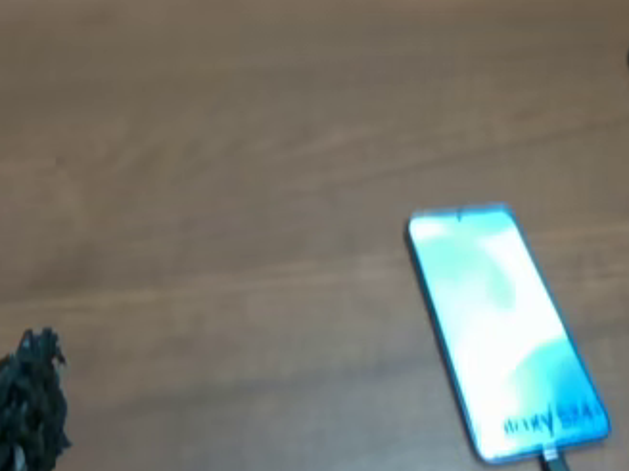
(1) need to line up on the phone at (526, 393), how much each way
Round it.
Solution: Right 9 cm, then down 19 cm.
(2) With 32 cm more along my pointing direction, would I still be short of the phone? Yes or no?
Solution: No.
